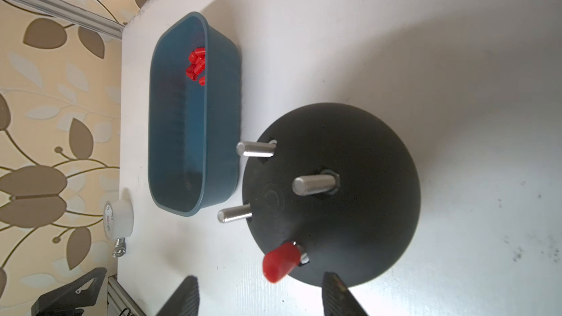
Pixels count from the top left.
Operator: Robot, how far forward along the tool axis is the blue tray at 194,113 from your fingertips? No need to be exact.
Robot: About 32 cm, forward only.
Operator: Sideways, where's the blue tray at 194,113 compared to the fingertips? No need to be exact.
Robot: Should be 11 cm to the left.
